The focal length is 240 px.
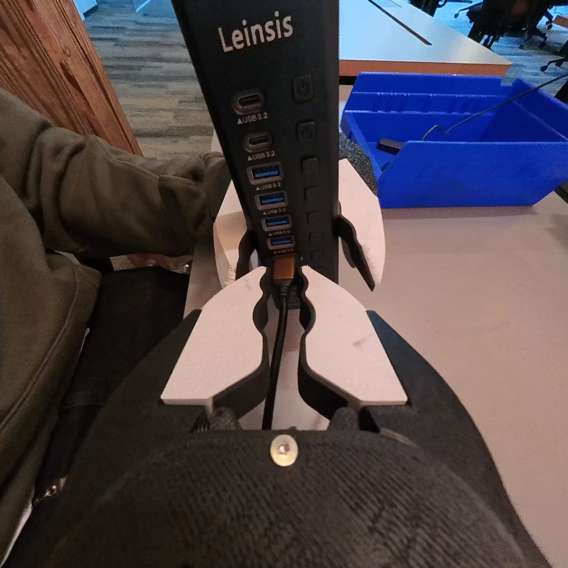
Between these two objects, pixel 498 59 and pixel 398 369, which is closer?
pixel 398 369

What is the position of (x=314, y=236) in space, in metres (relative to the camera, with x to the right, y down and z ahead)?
(0.017, -0.027, 0.136)

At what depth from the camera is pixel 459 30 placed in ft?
11.05

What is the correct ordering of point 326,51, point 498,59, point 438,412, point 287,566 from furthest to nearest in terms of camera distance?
point 498,59
point 326,51
point 438,412
point 287,566

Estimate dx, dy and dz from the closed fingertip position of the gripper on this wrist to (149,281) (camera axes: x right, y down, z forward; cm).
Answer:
(-17.7, 0.5, 16.8)

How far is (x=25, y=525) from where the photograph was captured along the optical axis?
17.4 cm

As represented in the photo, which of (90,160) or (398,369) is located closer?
(398,369)

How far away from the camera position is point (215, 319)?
0.09 m

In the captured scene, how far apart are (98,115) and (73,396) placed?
2.378 feet

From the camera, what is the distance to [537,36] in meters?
3.82

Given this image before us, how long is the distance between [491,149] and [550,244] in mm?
174

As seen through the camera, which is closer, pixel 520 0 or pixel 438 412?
pixel 438 412

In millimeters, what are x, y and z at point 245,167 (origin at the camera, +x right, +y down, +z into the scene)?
(-18, -54, 110)

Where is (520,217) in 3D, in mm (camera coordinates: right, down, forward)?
(360, -101, 363)

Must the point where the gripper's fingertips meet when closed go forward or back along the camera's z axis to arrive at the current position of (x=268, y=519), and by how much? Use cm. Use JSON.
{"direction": "back", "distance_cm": 10.3}

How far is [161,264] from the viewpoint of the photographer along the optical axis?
0.40 meters

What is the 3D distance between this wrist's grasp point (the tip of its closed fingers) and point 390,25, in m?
1.15

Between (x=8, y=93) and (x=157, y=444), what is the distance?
39.9cm

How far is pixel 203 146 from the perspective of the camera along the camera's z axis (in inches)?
68.98

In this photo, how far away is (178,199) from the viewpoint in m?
0.24

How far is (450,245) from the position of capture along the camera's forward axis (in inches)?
12.79

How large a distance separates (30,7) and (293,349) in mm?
795

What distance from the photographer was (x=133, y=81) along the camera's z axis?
7.589 ft

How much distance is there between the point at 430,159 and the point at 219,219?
27.7 centimetres

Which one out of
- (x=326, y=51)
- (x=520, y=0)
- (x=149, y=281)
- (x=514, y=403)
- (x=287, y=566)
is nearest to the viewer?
(x=287, y=566)

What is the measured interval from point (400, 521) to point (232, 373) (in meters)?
0.05

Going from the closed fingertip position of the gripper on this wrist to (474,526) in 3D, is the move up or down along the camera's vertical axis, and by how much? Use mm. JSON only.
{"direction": "down", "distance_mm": 49}
